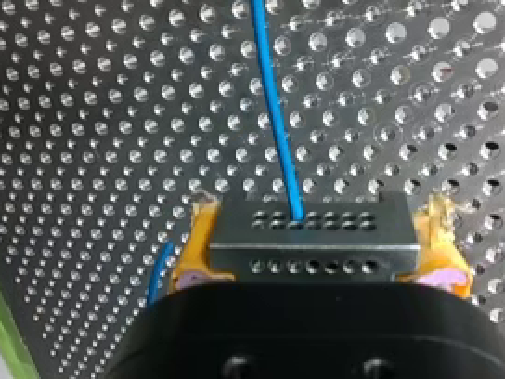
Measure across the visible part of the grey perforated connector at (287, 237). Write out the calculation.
Physical size ~ 4.4 cm
Edge pixels: (208, 237), (416, 237)
Apparent size = 416 - 208 = 208 px
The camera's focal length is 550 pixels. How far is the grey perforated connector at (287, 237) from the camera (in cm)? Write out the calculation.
Distance = focal length * physical size / apparent size = 550 * 4.4 / 208 = 11.6 cm
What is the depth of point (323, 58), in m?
0.285
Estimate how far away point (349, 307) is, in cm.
8.3
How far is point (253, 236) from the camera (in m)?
0.116
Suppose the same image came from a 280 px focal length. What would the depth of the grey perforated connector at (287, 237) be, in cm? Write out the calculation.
Distance = focal length * physical size / apparent size = 280 * 4.4 / 208 = 5.9 cm
